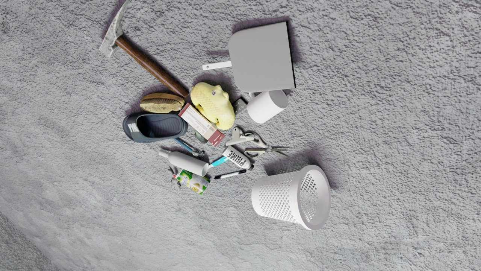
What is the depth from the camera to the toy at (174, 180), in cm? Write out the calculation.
Edges: (168, 168), (179, 190)
True span across the view ≈ 10.0 cm
Apparent span = √((179 - 168)² + (190 - 168)²) = 25 px
Focal length ≈ 340 px
Distance = focal length × true span / apparent span = 340 × 10.0 / 25 = 136.0 cm
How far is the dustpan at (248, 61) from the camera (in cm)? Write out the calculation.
Edges: (202, 65), (293, 66)
True span across the view ≈ 24.1 cm
Apparent span = √((293 - 202)² + (66 - 65)²) = 91 px
Distance = focal length × true span / apparent span = 340 × 24.1 / 91 = 90.0 cm
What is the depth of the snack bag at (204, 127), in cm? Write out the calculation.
Edges: (182, 108), (220, 141)
True span across the view ≈ 16.0 cm
Apparent span = √((220 - 182)² + (141 - 108)²) = 50 px
Distance = focal length × true span / apparent span = 340 × 16.0 / 50 = 108.8 cm
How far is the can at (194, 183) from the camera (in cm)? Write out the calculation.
Edges: (176, 174), (205, 190)
True span across the view ≈ 12.8 cm
Apparent span = √((205 - 176)² + (190 - 174)²) = 33 px
Distance = focal length × true span / apparent span = 340 × 12.8 / 33 = 131.9 cm
